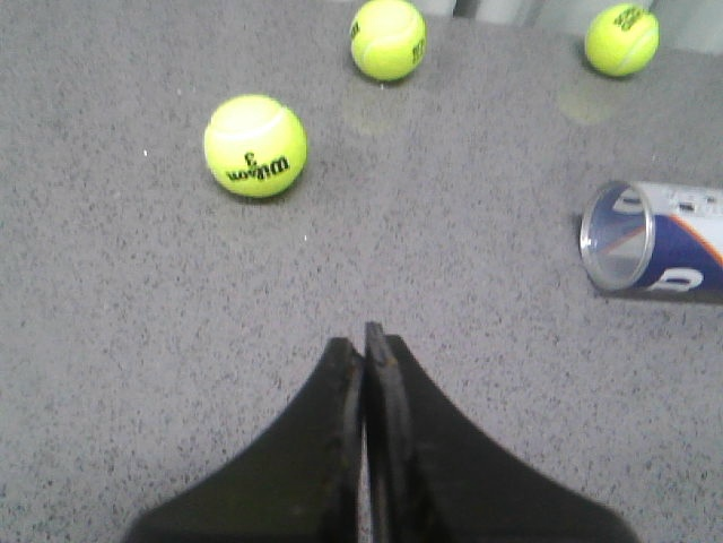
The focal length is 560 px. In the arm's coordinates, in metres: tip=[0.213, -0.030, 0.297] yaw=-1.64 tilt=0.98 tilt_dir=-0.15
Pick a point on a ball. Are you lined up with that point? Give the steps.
Ball: at (254, 136)
Going straight down, the gripper lands at: (298, 541)
Offset right in the picture ≈ -0.047 m
Offset up in the picture ≈ 0.211 m
Picture right, in the arm's axes = (cos(yaw), sin(yaw)) = (cos(-1.64), sin(-1.64)) = (-0.069, -0.998)
Picture up, in the arm's axes = (-sin(yaw), cos(yaw)) = (0.998, -0.069)
Move = offset right * picture right + offset up * picture up = -0.047 * (-0.069, -0.998) + 0.211 * (0.998, -0.069) = (0.214, 0.032) m
Target = tip + move = (0.213, -0.030) + (0.214, 0.032) = (0.427, 0.002) m
Length of the move = sqrt(0.214^2 + 0.032^2) = 0.216 m
Lined up (within 0.02 m)? 0.216 >= 0.02, so no
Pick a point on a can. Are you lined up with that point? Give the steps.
Can: at (651, 236)
Going straight down, the gripper lands at: (298, 541)
Offset right in the picture ≈ 0.199 m
Offset up in the picture ≈ 0.167 m
Picture right, in the arm's axes = (cos(yaw), sin(yaw)) = (cos(-1.64), sin(-1.64)) = (-0.069, -0.998)
Picture up, in the arm's axes = (-sin(yaw), cos(yaw)) = (0.998, -0.069)
Move = offset right * picture right + offset up * picture up = 0.199 * (-0.069, -0.998) + 0.167 * (0.998, -0.069) = (0.153, -0.210) m
Target = tip + move = (0.213, -0.030) + (0.153, -0.210) = (0.366, -0.240) m
Length of the move = sqrt(0.153^2 + (-0.210)^2) = 0.260 m
Lined up (within 0.02 m)? 0.260 >= 0.02, so no
